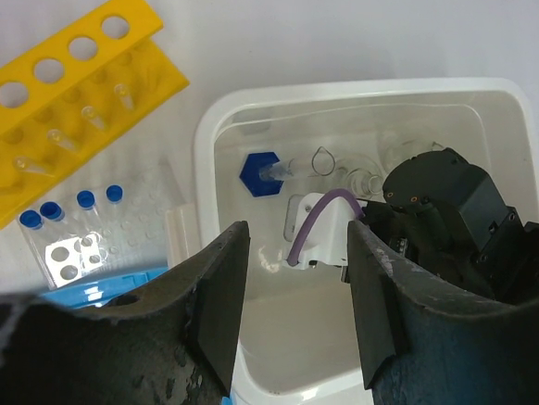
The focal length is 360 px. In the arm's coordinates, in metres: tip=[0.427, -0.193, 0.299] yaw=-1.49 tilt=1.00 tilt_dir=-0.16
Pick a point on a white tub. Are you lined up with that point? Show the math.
White tub: pixel (297, 354)
Going straight down, the gripper lands at: (212, 216)
Gap right in the picture ~ 0.057 m
Gap up in the picture ~ -0.116 m
Picture right, in the arm's axes = (cos(yaw), sin(yaw)) = (cos(-1.49), sin(-1.49)) = (0.081, -0.997)
Picture up, in the arm's axes = (-sin(yaw), cos(yaw)) = (0.997, 0.081)
Move = gap right * picture right + gap up * picture up = 0.057 * (0.081, -0.997) + (-0.116) * (0.997, 0.081) = (-0.111, -0.066) m
New position = tip + move = (0.427, -0.193) + (-0.111, -0.066) = (0.316, -0.259) m
Length of the move = sqrt((-0.111)**2 + (-0.066)**2) = 0.129 m
Lined up (within 0.02 m)? 0.129 >= 0.02, so no
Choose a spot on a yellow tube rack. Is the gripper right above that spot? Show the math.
Yellow tube rack: pixel (107, 80)
Going straight down, the gripper lands at: (212, 216)
Gap right in the picture ~ -0.110 m
Gap up in the picture ~ 0.140 m
Picture right, in the arm's axes = (cos(yaw), sin(yaw)) = (cos(-1.49), sin(-1.49)) = (0.081, -0.997)
Picture up, in the arm's axes = (-sin(yaw), cos(yaw)) = (0.997, 0.081)
Move = gap right * picture right + gap up * picture up = -0.110 * (0.081, -0.997) + 0.140 * (0.997, 0.081) = (0.131, 0.121) m
New position = tip + move = (0.427, -0.193) + (0.131, 0.121) = (0.558, -0.072) m
Length of the move = sqrt(0.131**2 + 0.121**2) = 0.178 m
Lined up (within 0.02 m)? 0.178 >= 0.02, so no
